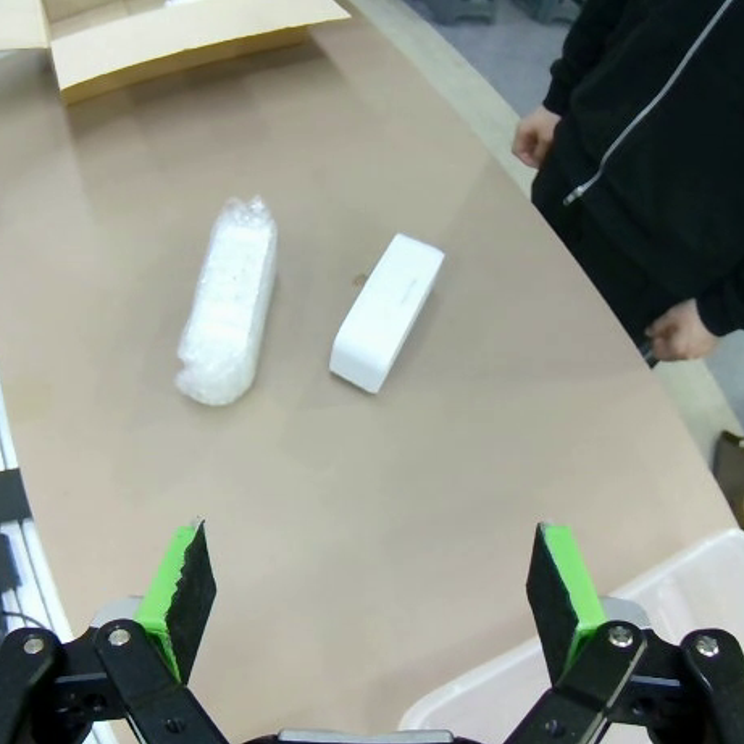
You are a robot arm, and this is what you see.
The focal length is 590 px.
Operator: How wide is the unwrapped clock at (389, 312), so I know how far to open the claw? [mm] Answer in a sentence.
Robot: The true width of the unwrapped clock at (389, 312) is 50 millimetres.
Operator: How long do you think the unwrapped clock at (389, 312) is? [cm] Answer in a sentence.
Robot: The span of the unwrapped clock at (389, 312) along its longest direction is 14 centimetres.
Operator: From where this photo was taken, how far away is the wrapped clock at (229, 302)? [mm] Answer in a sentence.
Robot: The estimated depth of the wrapped clock at (229, 302) from the camera is 454 millimetres.
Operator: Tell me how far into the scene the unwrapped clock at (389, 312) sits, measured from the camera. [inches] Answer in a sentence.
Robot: The distance from the camera to the unwrapped clock at (389, 312) is 19 inches.
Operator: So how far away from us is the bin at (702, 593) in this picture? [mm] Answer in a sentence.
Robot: The bin at (702, 593) is at a depth of 420 millimetres.
